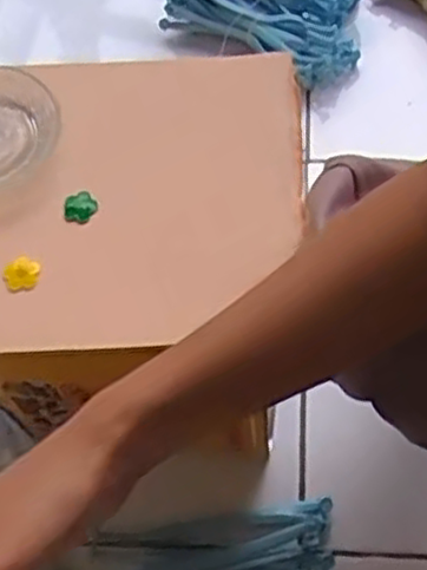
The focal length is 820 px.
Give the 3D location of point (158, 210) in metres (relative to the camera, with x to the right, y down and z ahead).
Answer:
(-0.038, -0.052, 0.574)

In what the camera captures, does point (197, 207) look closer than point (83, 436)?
No

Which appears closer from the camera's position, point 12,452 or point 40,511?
point 40,511

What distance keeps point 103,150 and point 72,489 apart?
0.320 metres

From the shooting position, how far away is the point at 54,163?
57.5 cm

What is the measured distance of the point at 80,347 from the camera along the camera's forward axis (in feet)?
1.754

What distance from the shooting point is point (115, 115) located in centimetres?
58.5

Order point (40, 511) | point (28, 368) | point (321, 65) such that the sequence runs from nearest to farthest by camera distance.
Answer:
point (40, 511) < point (28, 368) < point (321, 65)

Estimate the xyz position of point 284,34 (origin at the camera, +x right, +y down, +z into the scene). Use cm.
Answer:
(7.6, -26.9, 86.2)

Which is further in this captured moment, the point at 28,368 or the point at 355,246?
the point at 28,368

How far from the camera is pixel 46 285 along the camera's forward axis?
1.815 feet

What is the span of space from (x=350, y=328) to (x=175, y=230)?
0.243 meters

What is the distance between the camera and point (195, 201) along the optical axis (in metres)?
0.578

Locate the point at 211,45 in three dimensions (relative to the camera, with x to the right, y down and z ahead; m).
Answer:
(-0.002, -0.268, 0.902)

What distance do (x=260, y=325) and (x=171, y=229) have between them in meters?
0.240

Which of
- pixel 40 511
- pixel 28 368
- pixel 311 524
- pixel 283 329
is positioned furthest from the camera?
pixel 311 524

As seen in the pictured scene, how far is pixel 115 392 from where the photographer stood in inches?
13.33

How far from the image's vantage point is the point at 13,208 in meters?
0.571

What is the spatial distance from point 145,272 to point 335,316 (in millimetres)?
236

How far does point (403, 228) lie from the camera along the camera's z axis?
1.153 ft

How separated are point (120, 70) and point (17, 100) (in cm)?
8.0

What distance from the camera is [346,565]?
687 millimetres

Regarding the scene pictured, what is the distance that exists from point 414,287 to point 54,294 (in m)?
0.279
